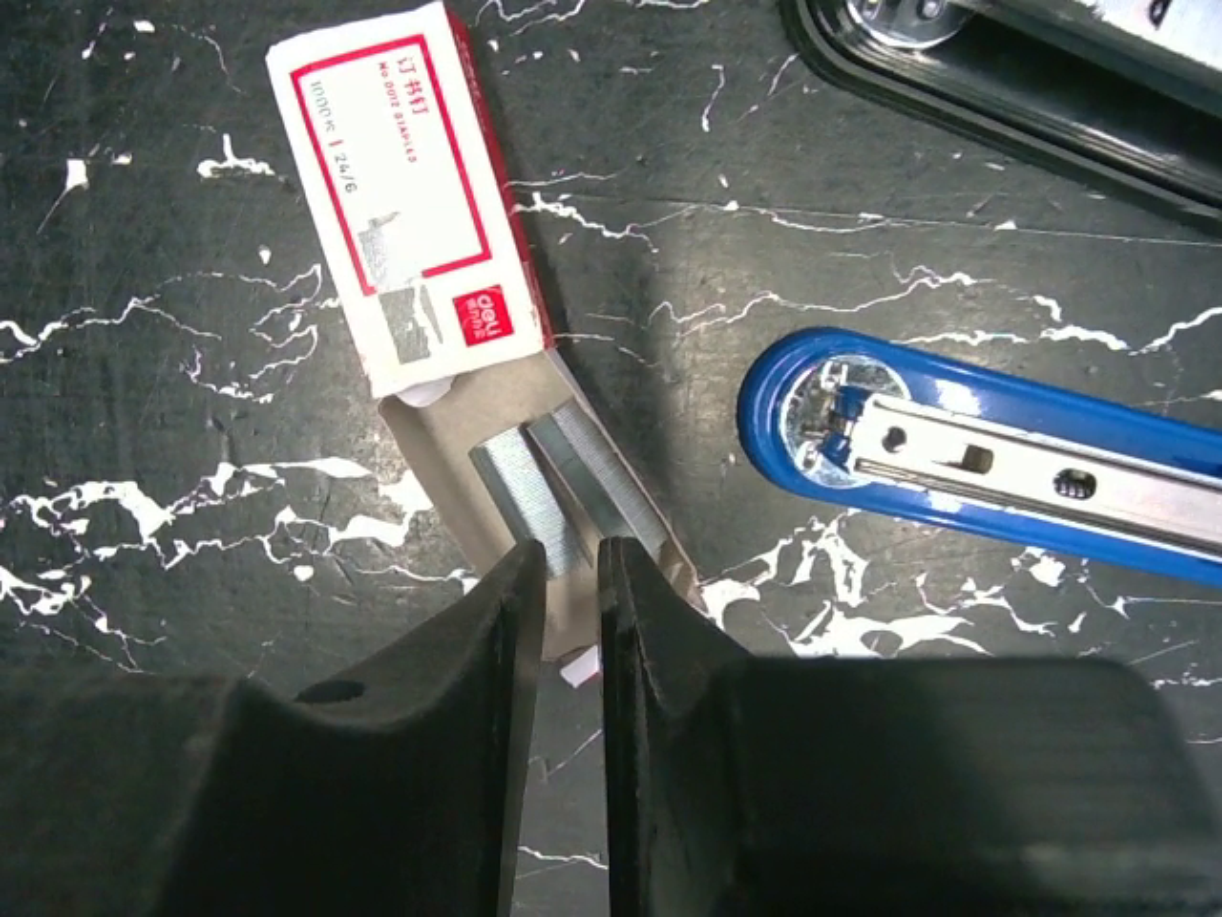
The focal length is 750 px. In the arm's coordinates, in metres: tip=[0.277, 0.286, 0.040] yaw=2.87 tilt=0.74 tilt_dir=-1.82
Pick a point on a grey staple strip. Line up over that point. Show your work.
Grey staple strip: at (503, 459)
Spot straight below the gripper: (574, 535)
Error right in the image ≈ -0.015 m
Error up in the image ≈ 0.017 m
Image right, in the arm's axes = (cos(yaw), sin(yaw)) = (cos(2.87), sin(2.87)) = (-0.963, 0.268)
Image up, in the arm's axes = (-sin(yaw), cos(yaw)) = (-0.268, -0.963)
Move = error right × image right + error up × image up = -0.015 × (-0.963, 0.268) + 0.017 × (-0.268, -0.963) = (0.010, -0.020) m
New position = tip + move = (0.277, 0.286) + (0.010, -0.020) = (0.287, 0.266) m
Distance to move = √(0.010² + (-0.020)²) = 0.022 m
Lined up before the move (within 0.02 m)? 0.022 ≥ 0.02, so no
